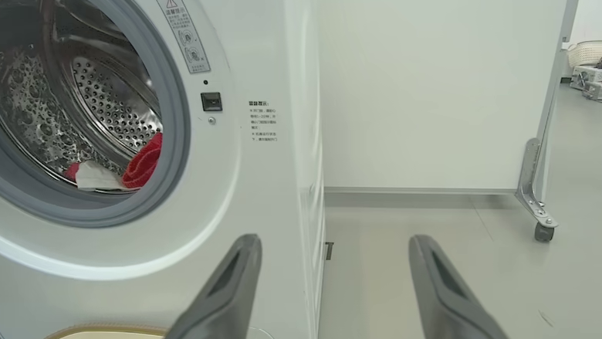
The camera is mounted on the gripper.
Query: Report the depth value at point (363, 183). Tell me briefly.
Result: Approximately 1071 millimetres.
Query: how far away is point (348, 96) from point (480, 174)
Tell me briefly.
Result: Straight line: 418 millimetres.
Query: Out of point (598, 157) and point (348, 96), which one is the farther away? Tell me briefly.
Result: It would be point (598, 157).
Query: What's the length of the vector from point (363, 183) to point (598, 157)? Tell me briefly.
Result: approx 994 millimetres
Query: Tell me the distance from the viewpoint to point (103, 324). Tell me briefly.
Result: It's about 538 millimetres away.
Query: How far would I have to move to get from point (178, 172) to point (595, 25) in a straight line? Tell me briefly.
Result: Estimated: 3040 millimetres.
